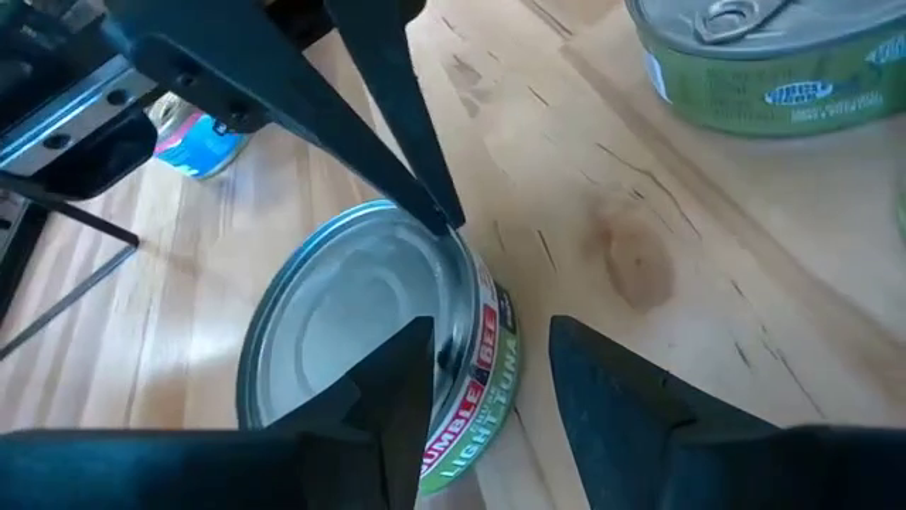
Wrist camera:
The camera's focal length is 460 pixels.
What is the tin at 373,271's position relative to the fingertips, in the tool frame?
left: 3.7 cm, then up: 0.2 cm, then forward: 4.0 cm

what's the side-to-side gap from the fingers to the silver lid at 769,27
right: 6.3 cm

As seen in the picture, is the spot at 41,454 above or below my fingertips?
below

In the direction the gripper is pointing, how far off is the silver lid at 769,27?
2.2 cm

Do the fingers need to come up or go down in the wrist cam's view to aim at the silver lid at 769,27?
up

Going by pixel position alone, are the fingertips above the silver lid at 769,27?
no

